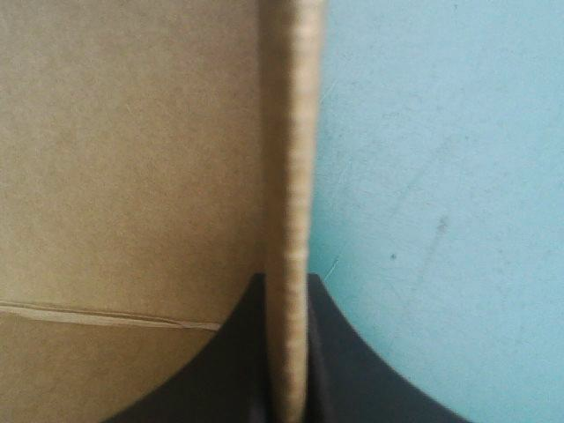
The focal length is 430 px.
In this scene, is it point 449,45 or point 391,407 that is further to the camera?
point 449,45

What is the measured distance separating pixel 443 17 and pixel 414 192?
118mm

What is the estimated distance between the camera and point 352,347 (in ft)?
0.272

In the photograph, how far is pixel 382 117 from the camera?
11.44 inches

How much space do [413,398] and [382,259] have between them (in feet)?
0.739

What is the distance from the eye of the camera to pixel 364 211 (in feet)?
0.947

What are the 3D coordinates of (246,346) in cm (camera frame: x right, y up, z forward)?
(-0.7, -2.9, 8.2)

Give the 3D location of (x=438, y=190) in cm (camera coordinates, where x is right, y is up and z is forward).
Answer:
(10.3, 0.0, 28.7)

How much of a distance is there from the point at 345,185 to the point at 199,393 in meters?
0.233

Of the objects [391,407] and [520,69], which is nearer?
[391,407]

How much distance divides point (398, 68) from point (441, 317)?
0.543ft

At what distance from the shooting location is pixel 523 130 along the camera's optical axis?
0.286m

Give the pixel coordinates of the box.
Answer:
(133,159)

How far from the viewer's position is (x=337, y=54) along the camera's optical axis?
0.294m

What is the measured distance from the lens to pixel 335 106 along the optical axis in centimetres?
29.3

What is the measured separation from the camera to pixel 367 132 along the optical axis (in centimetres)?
29.1

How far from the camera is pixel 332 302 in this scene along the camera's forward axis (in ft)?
0.341
